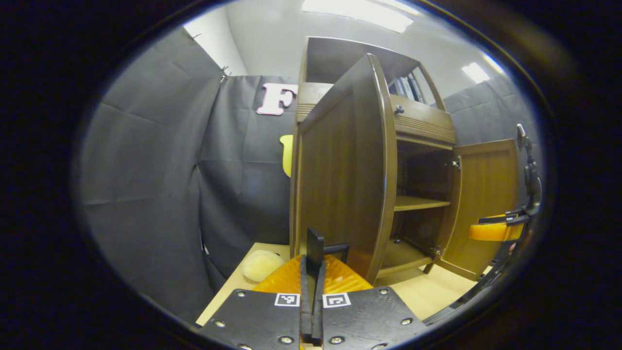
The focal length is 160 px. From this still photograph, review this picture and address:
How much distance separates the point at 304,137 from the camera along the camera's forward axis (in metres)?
0.391

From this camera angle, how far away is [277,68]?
1.907 m

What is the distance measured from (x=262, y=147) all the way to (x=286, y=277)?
0.981 metres

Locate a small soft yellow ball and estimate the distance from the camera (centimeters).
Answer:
(263, 265), 51.9 centimeters

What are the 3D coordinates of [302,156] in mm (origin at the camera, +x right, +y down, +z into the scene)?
(-18, -65, 399)

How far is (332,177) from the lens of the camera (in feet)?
0.791

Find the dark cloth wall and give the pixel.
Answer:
[145, 160]

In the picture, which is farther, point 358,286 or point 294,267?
point 294,267

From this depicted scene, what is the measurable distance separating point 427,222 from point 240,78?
1.746m

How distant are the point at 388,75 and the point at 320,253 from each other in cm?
103.7

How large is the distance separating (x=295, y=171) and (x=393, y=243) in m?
0.746

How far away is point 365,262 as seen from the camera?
5.51 inches

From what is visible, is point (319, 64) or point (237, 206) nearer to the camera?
point (319, 64)

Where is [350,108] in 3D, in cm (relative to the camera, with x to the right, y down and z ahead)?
(5.5, -11.0, 18.9)

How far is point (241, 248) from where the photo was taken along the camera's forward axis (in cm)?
92.5

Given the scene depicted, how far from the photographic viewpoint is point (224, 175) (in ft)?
3.005

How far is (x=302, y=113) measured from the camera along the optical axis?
1.252ft

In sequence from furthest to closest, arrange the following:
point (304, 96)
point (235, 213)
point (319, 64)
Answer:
1. point (235, 213)
2. point (319, 64)
3. point (304, 96)

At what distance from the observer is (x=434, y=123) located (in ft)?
1.251
